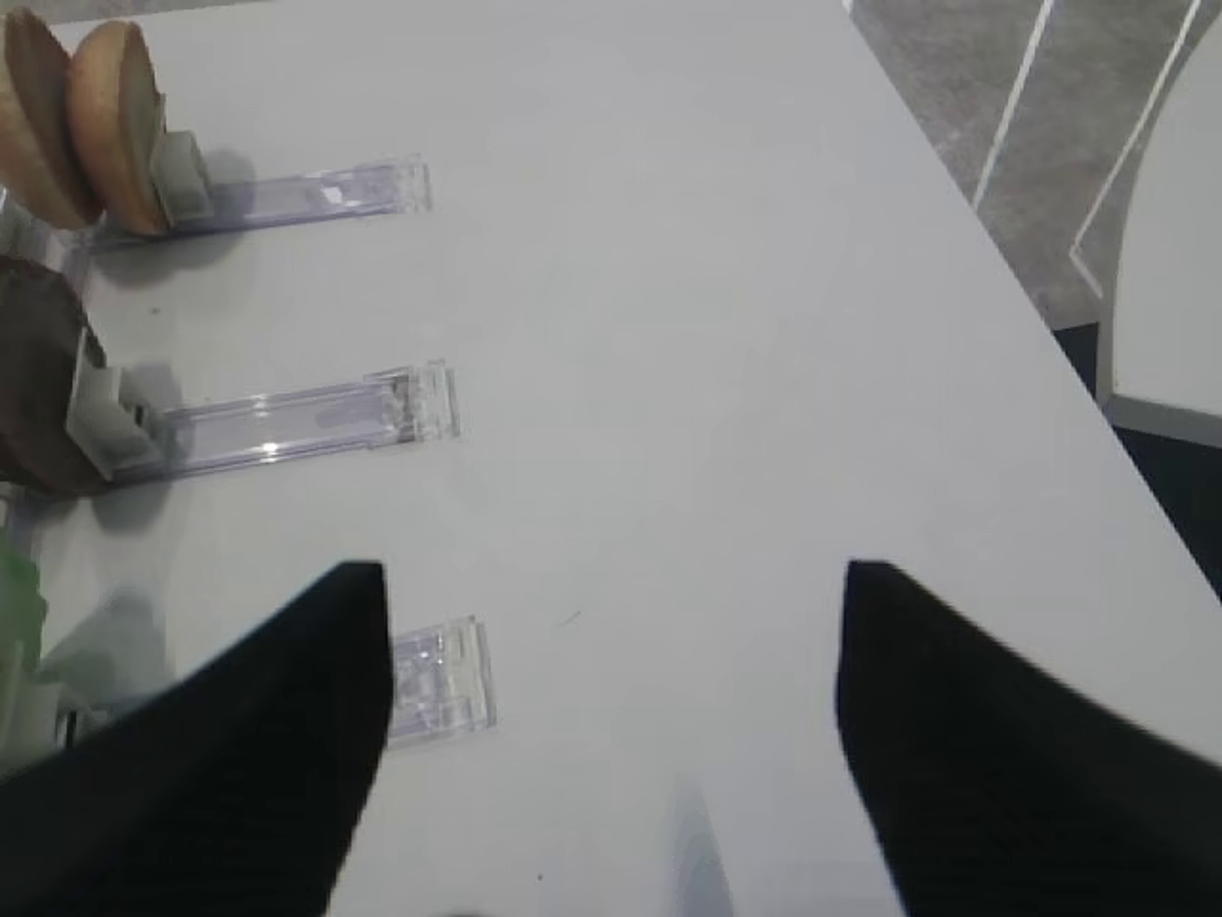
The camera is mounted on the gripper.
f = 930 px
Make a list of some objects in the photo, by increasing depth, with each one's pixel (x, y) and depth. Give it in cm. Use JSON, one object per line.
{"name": "green object", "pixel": [21, 604], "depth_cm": 29.4}
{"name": "clear plastic rail", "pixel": [443, 688], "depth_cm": 33.1}
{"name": "brown round cookie", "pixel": [42, 319], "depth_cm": 34.8}
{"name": "brown round cookie", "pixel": [41, 169], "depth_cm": 39.3}
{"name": "brown round cookie", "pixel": [113, 98], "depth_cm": 39.6}
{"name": "clear plastic rail", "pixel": [407, 404], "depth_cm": 40.7}
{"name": "clear plastic rail", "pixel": [401, 186], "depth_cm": 49.2}

